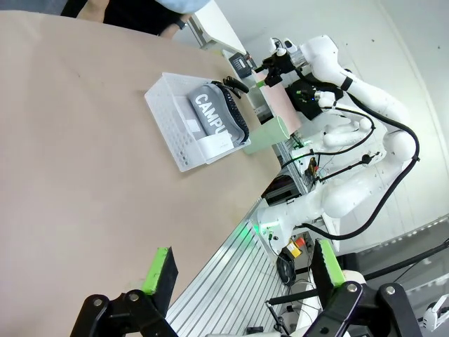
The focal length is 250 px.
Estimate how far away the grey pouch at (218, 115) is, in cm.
69.1
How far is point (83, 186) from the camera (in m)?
0.337
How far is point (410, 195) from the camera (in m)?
2.599
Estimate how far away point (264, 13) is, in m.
2.622
